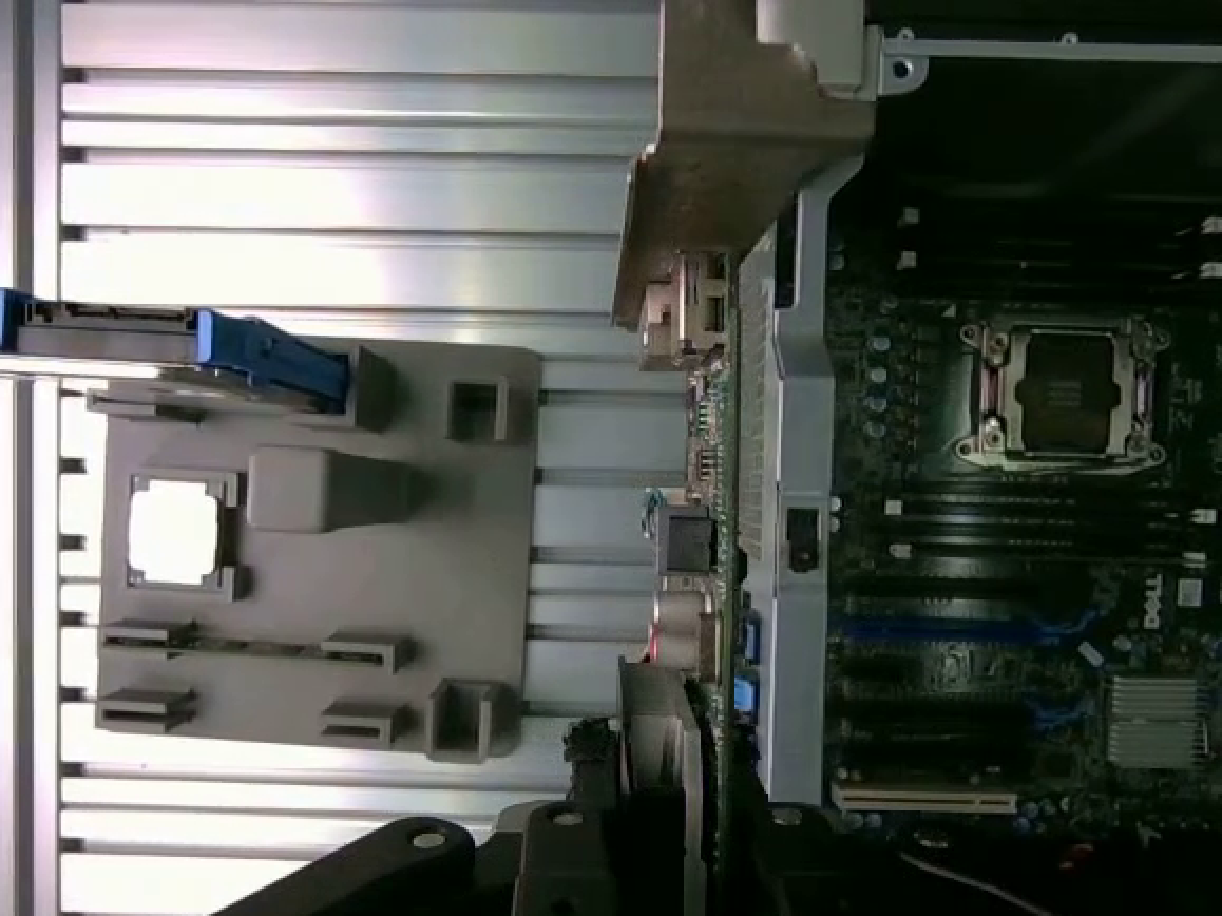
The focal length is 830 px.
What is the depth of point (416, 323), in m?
0.421
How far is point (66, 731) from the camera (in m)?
0.432
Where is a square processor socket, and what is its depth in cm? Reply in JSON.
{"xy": [1064, 385], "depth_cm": 39.6}
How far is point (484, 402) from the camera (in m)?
0.393
